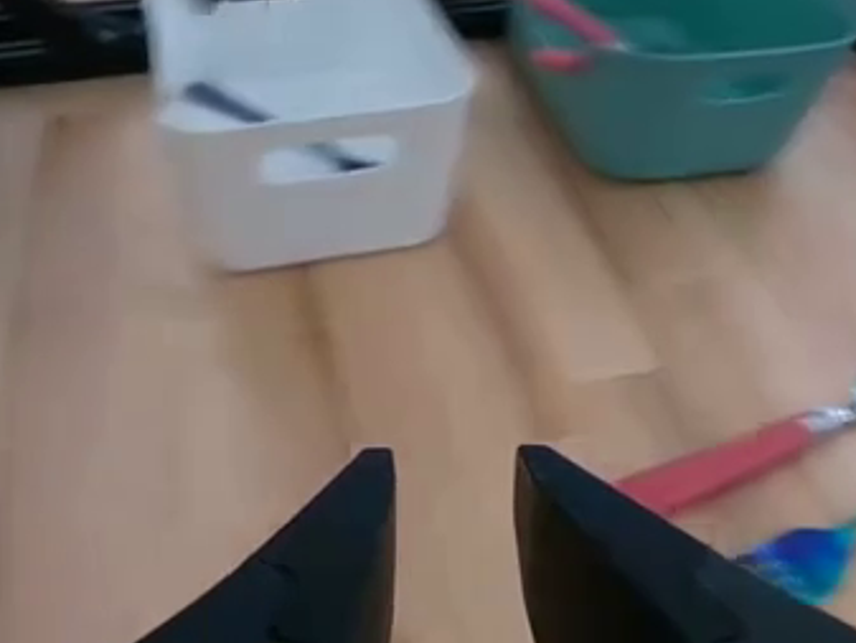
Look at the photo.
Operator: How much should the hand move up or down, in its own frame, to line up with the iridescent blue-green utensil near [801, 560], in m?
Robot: 0.114 m down.
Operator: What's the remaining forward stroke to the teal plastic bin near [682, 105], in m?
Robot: 0.317 m.
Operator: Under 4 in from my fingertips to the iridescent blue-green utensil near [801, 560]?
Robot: No.
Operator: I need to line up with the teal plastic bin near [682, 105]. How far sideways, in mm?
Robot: 133 mm right.
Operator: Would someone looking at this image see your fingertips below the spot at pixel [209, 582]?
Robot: No.
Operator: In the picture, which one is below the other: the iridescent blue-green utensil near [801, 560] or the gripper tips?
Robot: The iridescent blue-green utensil near [801, 560].
